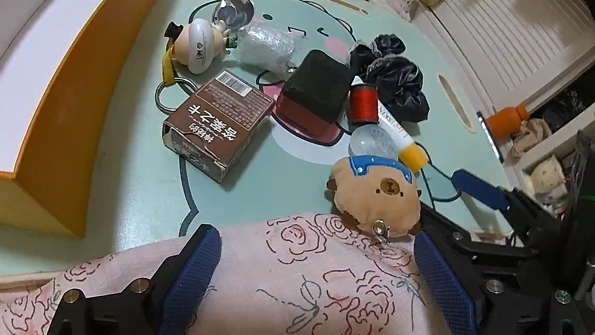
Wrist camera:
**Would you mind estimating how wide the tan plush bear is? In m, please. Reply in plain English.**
I'd estimate 0.047 m.

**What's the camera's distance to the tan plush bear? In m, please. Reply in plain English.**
It's about 0.138 m away.

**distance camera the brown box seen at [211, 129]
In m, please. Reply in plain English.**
About 0.123 m from the camera.

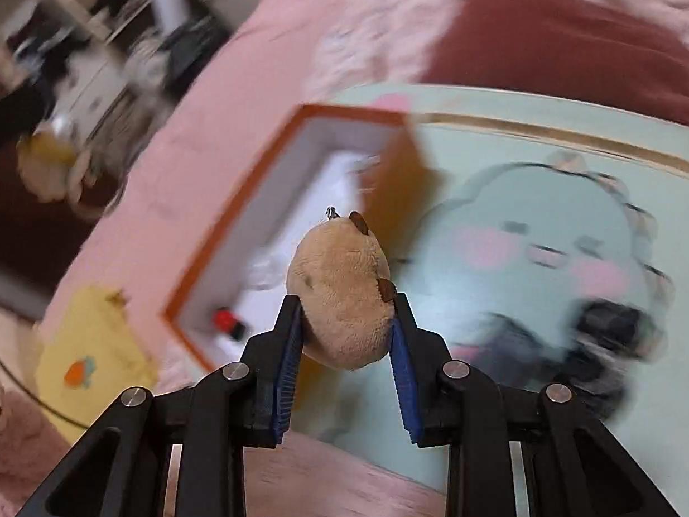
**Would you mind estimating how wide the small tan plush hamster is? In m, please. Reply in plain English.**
I'd estimate 0.032 m.

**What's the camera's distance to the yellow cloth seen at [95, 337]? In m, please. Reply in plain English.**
It's about 0.497 m away.

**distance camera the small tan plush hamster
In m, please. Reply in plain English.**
About 0.111 m from the camera.

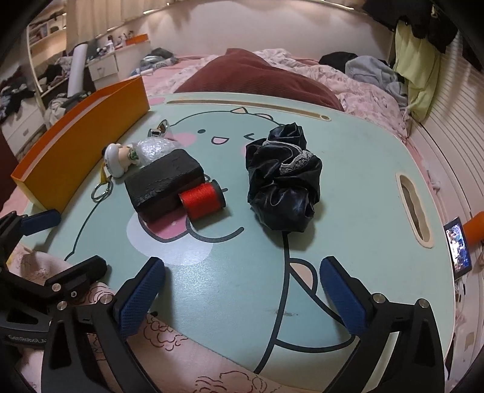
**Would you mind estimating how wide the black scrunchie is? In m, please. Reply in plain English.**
I'd estimate 0.048 m.

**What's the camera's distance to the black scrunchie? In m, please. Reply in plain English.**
It's about 0.114 m away.

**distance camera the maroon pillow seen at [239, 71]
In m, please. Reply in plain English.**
About 0.287 m from the camera.

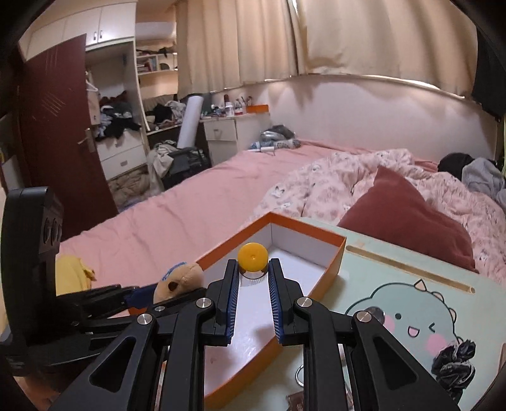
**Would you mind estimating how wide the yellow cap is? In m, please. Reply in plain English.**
I'd estimate 0.017 m.

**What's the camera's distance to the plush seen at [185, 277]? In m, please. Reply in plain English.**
It's about 0.132 m away.

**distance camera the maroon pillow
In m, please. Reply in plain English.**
About 0.306 m from the camera.

